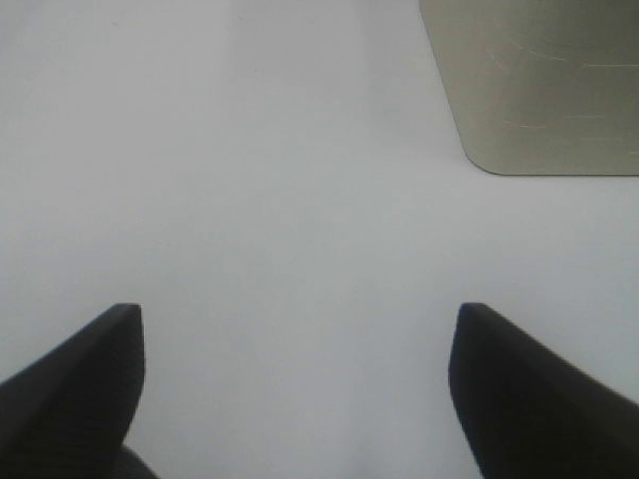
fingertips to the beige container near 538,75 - 33.0 centimeters
